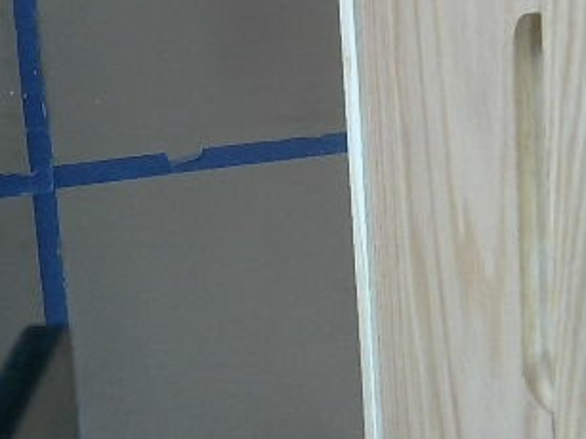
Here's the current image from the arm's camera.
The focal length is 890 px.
Does the gap between the lens and the spot at (548,130) exceed 20 inches? no
How far are the spot at (543,436) and the spot at (396,201) from each other in inches? Number only. 4.7
what is distance of the spot at (264,283) to the camera
(Unit: inches) Number only. 16.4
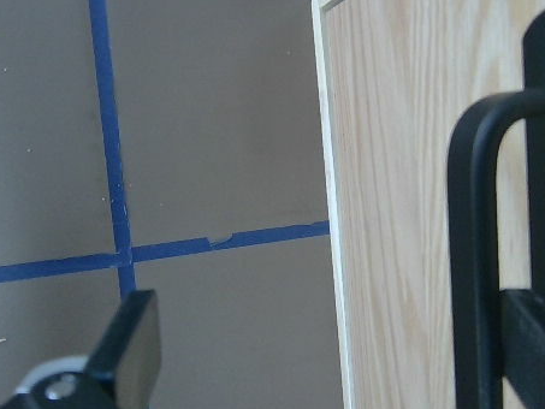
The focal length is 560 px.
Does the gap between the lens and the spot at (427,206) exceed 6 inches? yes
How far are the spot at (177,298) and the spot at (249,130) from each other in inches? Number only. 4.7
what is distance of the spot at (177,298) to the camera
(Unit: inches) Number only. 14.8
